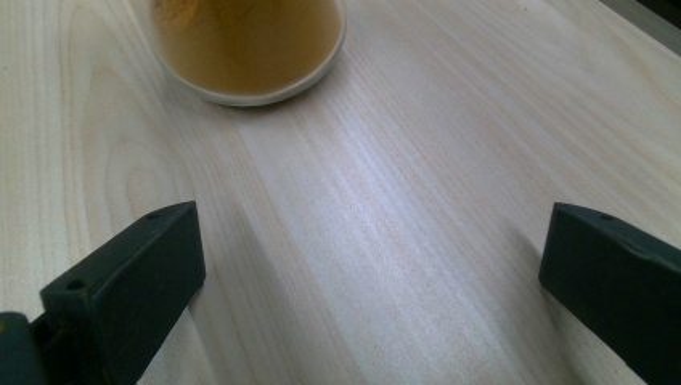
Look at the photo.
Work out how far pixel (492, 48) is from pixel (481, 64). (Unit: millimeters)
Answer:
8 millimeters
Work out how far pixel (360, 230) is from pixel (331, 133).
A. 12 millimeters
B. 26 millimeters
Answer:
B.
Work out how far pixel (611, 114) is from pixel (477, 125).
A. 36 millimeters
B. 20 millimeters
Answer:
A.
